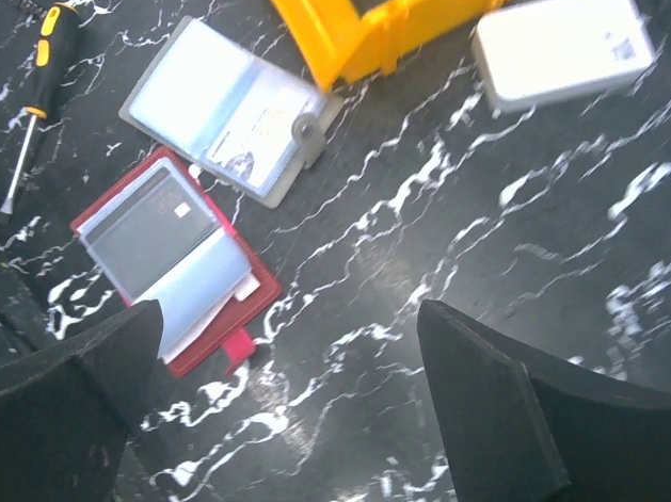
please estimate depth for the red card holder at 223,334 343 millimetres, roughly.
Is the red card holder at 223,334 rightward of where the gripper currently is? (yes/no) no
